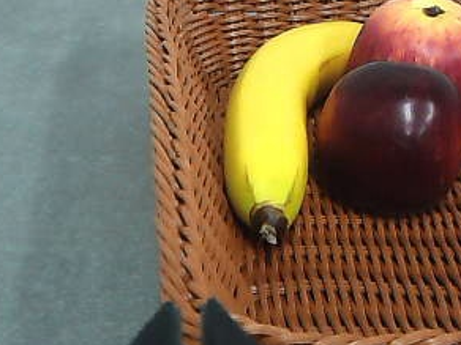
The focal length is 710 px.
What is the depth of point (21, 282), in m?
0.292
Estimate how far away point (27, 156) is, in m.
0.371
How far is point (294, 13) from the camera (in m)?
0.423
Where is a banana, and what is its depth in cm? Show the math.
Pixel: (294, 70)
Edge pixels: (228, 104), (307, 131)
Size in the image = √((307 − 228)² + (131 − 104)²) = 83 px
Real size ≈ 3.7 cm
Distance = focal length × real size ÷ size in the image = 710 × 3.7 ÷ 83 = 31.7 cm
